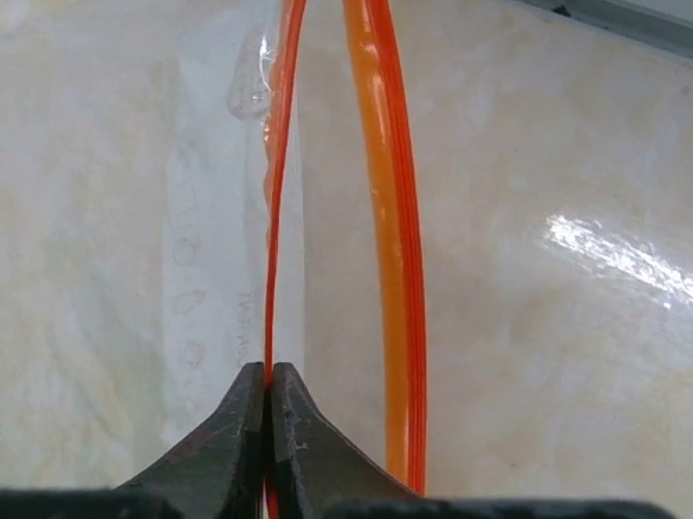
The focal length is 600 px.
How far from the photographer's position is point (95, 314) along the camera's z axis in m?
0.236

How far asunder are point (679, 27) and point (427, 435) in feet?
0.465

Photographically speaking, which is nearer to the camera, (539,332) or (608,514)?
(608,514)

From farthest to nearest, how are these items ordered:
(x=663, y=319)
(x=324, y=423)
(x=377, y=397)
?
1. (x=377, y=397)
2. (x=663, y=319)
3. (x=324, y=423)

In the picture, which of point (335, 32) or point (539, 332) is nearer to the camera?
point (539, 332)

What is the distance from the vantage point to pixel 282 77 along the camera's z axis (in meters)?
0.217

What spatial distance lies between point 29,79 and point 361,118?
153mm

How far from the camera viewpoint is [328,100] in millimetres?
212

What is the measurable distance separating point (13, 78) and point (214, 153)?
0.364 ft

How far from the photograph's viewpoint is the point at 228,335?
0.218 m

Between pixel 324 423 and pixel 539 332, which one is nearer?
pixel 324 423

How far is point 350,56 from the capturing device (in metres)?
0.207

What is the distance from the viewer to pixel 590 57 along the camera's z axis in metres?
0.190

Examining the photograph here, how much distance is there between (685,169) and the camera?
7.11 inches

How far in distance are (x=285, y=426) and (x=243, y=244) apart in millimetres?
128

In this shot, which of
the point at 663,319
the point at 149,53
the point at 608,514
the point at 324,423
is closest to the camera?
the point at 608,514

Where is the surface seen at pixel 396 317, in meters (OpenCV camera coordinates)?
(0.016, 0.019, 0.199)

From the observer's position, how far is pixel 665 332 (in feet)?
0.587

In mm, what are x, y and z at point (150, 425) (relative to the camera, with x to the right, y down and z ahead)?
(-76, 65, 225)

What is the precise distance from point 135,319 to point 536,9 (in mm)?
177

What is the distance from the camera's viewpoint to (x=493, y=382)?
0.626ft

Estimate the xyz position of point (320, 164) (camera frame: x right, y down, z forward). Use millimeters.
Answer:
(-10, -33, 211)

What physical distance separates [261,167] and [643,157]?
121 millimetres
